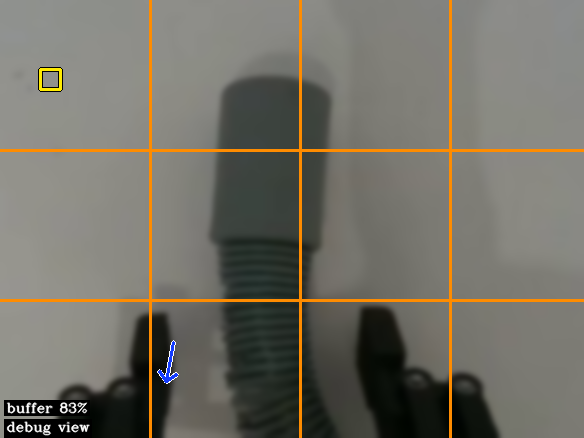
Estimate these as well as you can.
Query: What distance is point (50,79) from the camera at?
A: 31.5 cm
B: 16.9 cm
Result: B
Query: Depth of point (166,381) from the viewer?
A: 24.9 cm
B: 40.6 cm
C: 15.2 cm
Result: C
